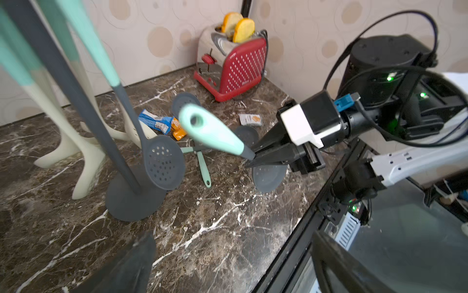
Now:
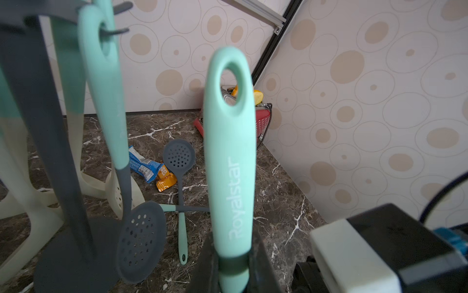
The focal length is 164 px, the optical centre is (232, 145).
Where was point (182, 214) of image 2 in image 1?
[199, 152]
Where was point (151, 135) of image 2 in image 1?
[159, 97]
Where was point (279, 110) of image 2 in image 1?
[278, 37]
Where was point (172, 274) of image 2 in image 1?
[201, 194]
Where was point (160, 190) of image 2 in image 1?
[178, 139]
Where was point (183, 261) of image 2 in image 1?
[208, 185]
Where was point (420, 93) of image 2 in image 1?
out of view
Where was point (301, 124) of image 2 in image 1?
[304, 44]
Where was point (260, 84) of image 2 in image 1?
[253, 13]
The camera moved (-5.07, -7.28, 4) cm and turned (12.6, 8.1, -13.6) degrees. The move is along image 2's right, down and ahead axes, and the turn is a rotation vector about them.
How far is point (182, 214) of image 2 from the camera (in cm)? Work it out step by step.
In image 1: (199, 152)
Lens distortion: small, but non-square pixels can throw off triangulation
Depth ≈ 42.6 cm
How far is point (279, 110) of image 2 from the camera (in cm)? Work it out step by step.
In image 1: (278, 37)
Lens distortion: small, but non-square pixels can throw off triangulation
Depth ≈ 81.8 cm
